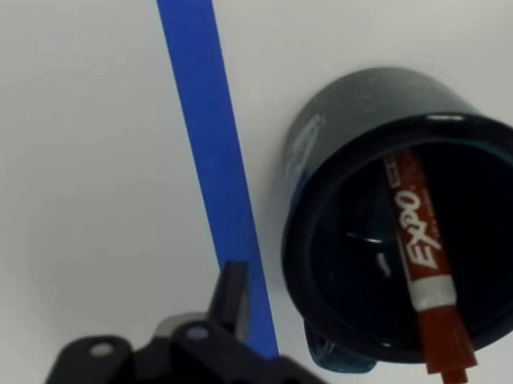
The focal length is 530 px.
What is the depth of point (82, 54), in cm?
24.1
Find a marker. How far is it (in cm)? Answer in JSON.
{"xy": [426, 249], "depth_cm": 20.6}
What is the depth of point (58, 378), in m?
0.099
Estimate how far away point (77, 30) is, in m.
0.236
